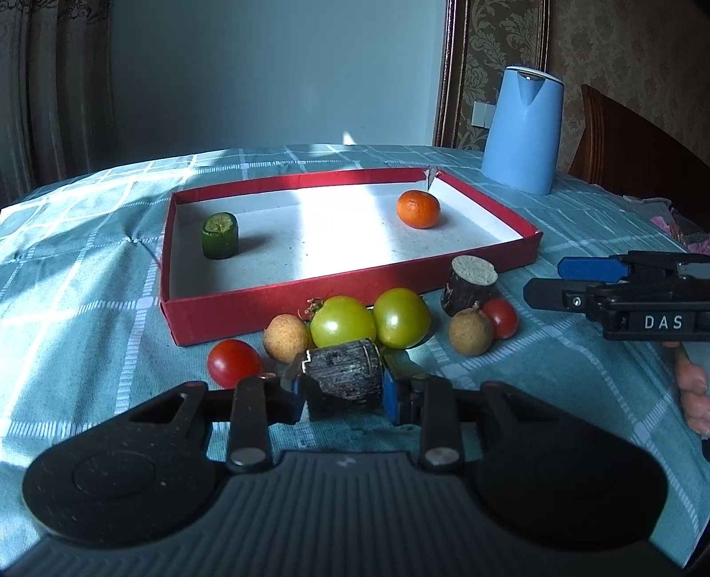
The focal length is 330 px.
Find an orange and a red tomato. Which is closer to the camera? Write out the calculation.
Orange: at (417, 207), depth ~ 31.0 cm
Red tomato: at (233, 361), depth ~ 14.6 cm
Compare the depths: 14.6 < 31.0
Answer: red tomato
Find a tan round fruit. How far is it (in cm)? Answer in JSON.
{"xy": [469, 329], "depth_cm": 17.7}
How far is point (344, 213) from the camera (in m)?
0.337
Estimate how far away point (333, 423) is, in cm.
14.0
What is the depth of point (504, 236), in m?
0.316
